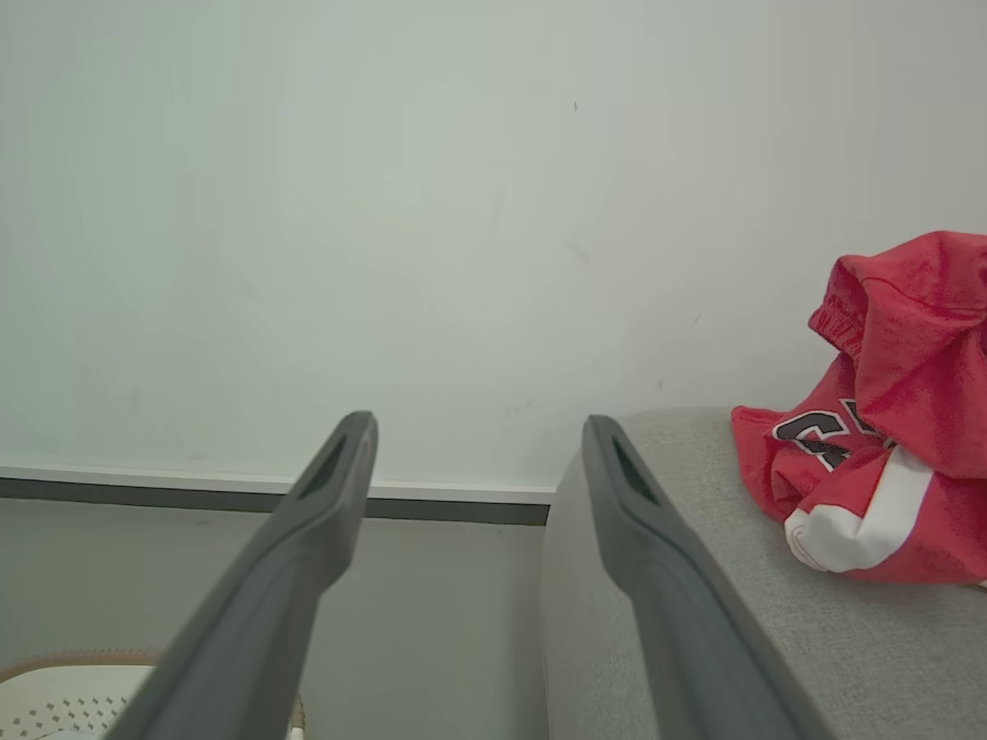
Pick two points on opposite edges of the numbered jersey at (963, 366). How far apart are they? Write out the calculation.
Actual size ≈ 16.0 cm
Edges: (934, 581), (981, 236)
Apparent size = √((981 − 934)² + (581 − 236)²) = 348 px
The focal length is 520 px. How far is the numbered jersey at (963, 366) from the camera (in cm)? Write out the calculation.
Distance from the camera = focal length × actual size ÷ apparent size = 520 × 16.0 ÷ 348 = 23.9 cm
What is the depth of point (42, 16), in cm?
55.6
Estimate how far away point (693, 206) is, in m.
0.622
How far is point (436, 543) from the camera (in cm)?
81.2
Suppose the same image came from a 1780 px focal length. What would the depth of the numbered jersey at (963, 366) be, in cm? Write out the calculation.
Distance from the camera = focal length × actual size ÷ apparent size = 1780 × 16.0 ÷ 348 = 81.8 cm
